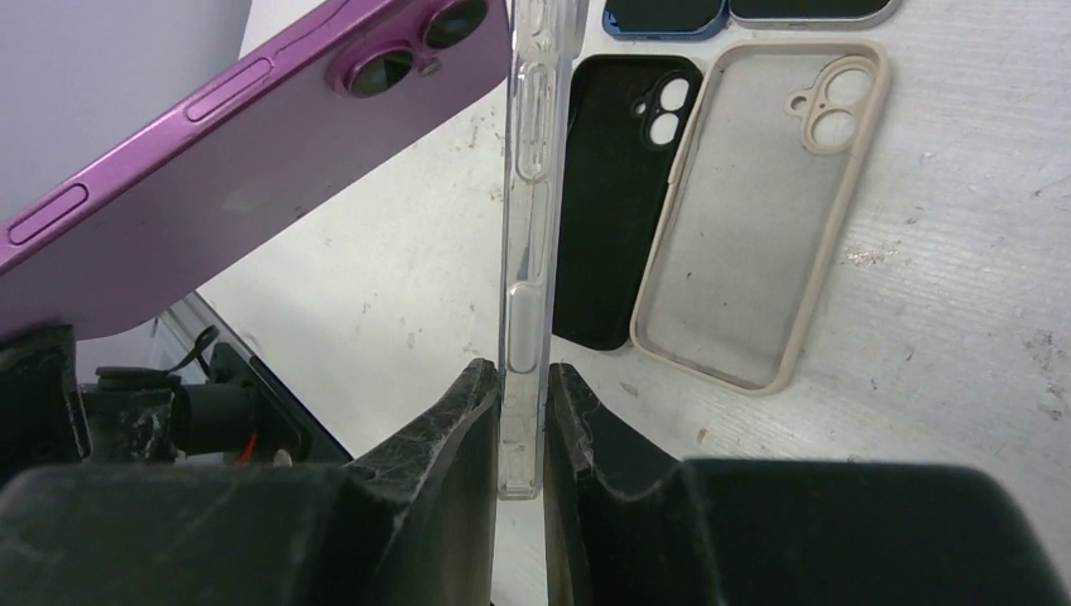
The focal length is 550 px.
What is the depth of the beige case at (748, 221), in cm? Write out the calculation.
True size ≈ 15.3 cm
Edges: (696, 374), (811, 41)
Size in the image = √((811 − 696)² + (374 − 41)²) = 352 px
Distance = focal length × true size / size in the image = 550 × 15.3 / 352 = 23.9 cm
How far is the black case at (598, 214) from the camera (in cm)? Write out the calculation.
True size ≈ 15.3 cm
Edges: (563, 337), (644, 56)
Size in the image = √((644 − 563)² + (337 − 56)²) = 292 px
Distance = focal length × true size / size in the image = 550 × 15.3 / 292 = 28.8 cm
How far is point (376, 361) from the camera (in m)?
0.412
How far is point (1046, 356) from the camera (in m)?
0.183
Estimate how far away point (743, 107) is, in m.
0.250
